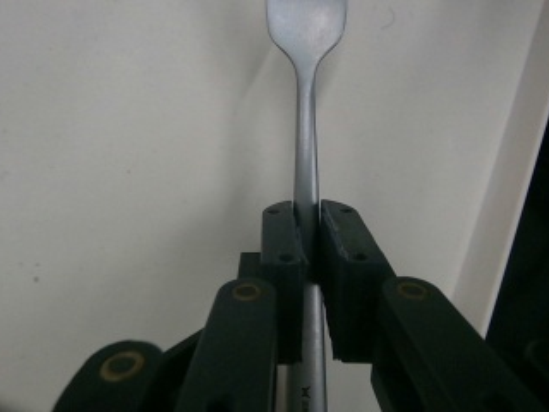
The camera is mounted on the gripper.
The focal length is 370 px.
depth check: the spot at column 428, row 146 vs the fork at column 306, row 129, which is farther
the spot at column 428, row 146
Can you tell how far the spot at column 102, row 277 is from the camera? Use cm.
11.0 centimetres
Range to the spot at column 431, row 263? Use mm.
147 millimetres
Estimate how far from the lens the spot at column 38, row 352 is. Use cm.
10.3 centimetres
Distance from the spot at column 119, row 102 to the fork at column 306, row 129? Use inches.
2.5 inches
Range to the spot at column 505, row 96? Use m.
0.170 metres
